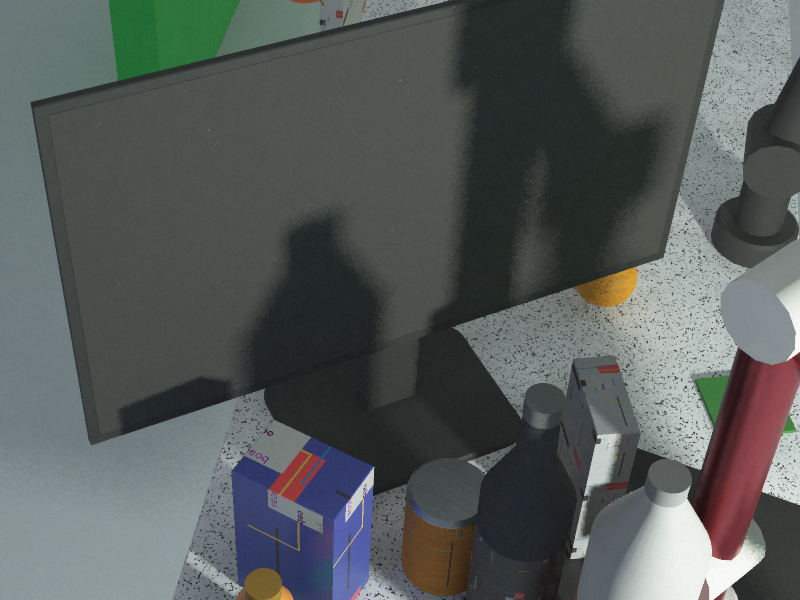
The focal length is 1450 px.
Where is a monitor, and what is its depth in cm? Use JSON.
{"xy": [364, 212], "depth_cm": 121.3}
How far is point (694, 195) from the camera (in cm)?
168.5
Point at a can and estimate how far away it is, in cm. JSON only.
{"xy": [440, 525], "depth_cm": 120.8}
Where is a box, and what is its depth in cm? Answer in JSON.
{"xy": [303, 515], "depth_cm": 115.4}
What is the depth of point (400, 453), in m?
1.383
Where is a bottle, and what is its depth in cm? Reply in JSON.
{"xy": [525, 510], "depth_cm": 110.1}
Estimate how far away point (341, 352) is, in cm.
132.4
